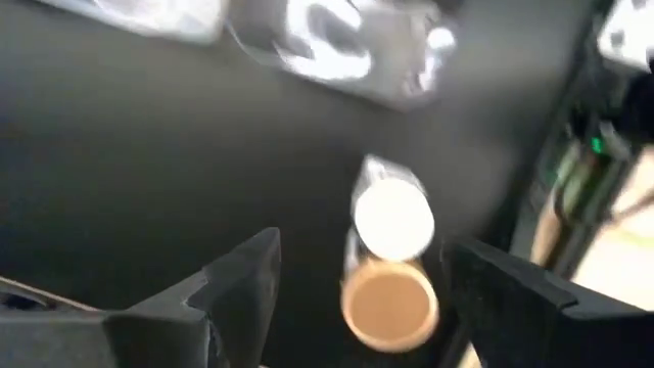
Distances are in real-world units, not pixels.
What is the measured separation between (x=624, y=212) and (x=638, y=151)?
0.102 meters

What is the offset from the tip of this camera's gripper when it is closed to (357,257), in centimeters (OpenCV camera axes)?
(0.8, 3.1, 11.8)

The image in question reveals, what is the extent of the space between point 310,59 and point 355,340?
0.908 ft

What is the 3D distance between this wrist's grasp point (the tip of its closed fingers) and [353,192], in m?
0.196

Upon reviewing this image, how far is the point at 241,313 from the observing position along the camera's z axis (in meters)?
0.072

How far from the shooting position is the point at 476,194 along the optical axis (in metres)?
0.297

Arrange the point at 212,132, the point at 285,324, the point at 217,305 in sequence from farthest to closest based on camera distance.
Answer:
the point at 285,324
the point at 212,132
the point at 217,305

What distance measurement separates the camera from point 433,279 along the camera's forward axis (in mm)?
318

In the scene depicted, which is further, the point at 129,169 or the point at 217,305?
the point at 129,169

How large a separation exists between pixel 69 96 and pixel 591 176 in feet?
1.531

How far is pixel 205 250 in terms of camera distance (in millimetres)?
329

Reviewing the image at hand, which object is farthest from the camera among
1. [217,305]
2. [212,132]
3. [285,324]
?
[285,324]

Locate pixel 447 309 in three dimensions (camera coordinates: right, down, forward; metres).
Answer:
(0.115, 0.122, 0.324)

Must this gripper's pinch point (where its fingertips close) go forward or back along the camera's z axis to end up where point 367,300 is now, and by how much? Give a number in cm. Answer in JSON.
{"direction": "forward", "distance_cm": 9.6}

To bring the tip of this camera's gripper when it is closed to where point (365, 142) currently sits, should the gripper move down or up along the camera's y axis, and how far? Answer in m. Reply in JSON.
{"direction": "up", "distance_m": 0.057}

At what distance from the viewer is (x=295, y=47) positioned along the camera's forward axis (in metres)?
0.281

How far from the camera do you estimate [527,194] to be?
0.274m

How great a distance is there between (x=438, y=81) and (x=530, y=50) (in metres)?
0.076

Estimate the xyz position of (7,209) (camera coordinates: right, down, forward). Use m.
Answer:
(-0.332, 0.024, 0.336)

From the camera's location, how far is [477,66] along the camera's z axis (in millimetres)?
274

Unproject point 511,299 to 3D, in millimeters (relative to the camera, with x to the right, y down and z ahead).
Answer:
(39, 24, 71)

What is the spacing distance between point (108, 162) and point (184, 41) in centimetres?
13.8

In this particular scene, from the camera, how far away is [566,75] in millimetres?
270

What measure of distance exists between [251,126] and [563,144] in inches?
10.41

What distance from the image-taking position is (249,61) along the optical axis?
0.941 ft

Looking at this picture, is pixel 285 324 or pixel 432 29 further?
pixel 285 324

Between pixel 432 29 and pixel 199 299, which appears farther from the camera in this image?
pixel 432 29
